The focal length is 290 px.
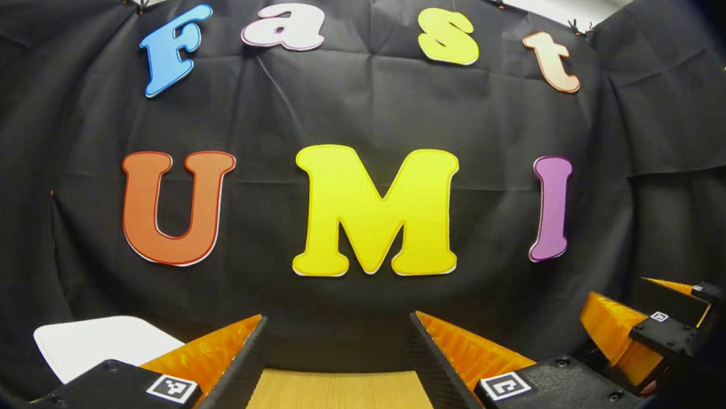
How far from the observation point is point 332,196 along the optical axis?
1.934 feet

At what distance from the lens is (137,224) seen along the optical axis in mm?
535

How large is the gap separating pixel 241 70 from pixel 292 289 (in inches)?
24.28

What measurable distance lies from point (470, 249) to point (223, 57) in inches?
32.65

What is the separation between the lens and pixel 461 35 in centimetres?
65.6

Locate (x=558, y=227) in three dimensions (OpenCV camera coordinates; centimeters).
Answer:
(52.5, 6.9, 62.9)

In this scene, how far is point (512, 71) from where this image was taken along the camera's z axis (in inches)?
25.05

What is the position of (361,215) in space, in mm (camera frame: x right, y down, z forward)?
(-3, 26, 591)

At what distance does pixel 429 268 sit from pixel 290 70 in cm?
62.0

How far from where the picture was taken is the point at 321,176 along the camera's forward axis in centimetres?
59.0

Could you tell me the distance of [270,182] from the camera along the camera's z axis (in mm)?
586

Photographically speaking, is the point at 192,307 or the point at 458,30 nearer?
the point at 192,307

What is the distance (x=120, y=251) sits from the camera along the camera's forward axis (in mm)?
516

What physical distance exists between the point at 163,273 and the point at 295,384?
45.2 centimetres

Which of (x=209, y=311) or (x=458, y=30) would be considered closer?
(x=209, y=311)

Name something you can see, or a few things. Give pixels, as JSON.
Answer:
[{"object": "white garbage bin", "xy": [101, 343]}]

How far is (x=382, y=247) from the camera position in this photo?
0.591m
